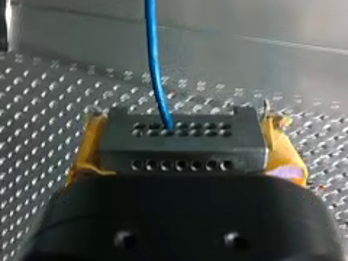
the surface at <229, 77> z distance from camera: 18.0 inches
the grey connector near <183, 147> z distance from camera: 4.4 inches
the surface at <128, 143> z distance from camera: 4.4 inches
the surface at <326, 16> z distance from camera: 16.8 inches
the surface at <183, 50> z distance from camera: 17.8 inches
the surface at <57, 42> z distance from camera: 18.3 inches
